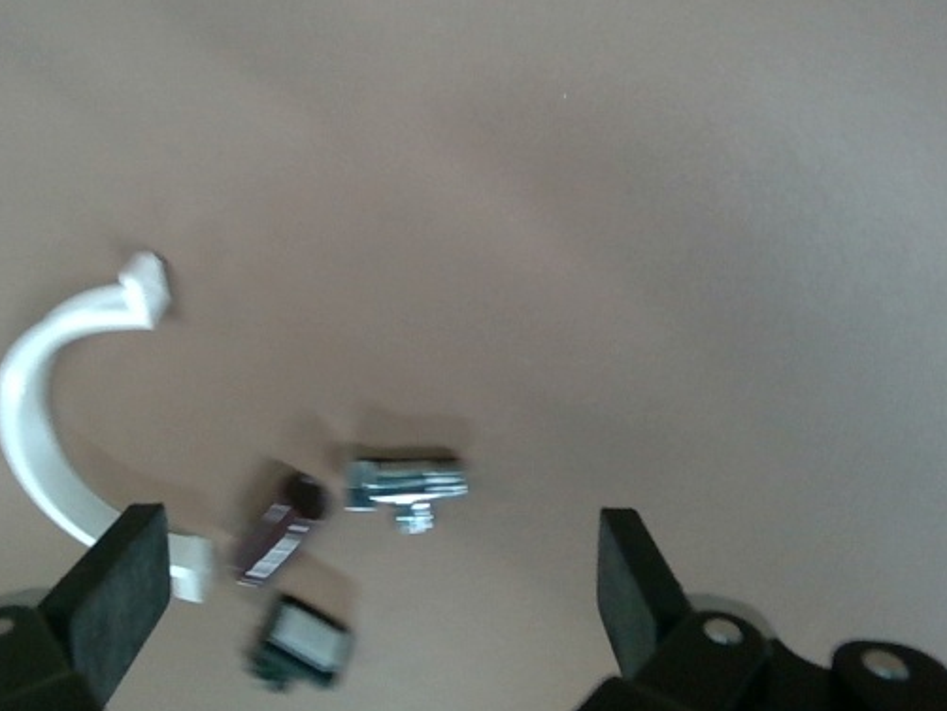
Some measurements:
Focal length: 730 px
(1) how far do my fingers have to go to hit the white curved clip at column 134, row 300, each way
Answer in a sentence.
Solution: Measured from the fingertips in the gripper frame, the white curved clip at column 134, row 300 lies 125 mm to the left, 34 mm up and 174 mm forward.
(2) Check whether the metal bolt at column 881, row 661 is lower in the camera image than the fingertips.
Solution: Yes.
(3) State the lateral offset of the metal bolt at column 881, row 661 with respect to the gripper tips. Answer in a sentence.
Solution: Measured sideways from the fingers, the position of the metal bolt at column 881, row 661 is 70 mm to the right.
